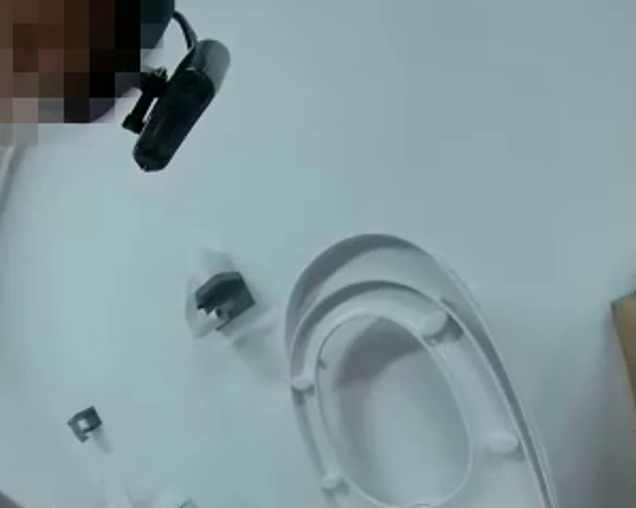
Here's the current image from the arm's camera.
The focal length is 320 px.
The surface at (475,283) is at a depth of 61.5 cm.
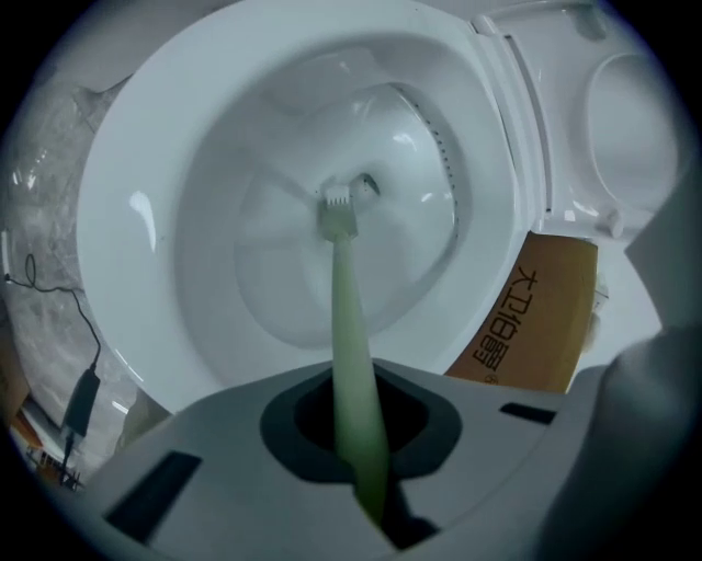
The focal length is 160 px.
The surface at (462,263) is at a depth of 21.7 cm.
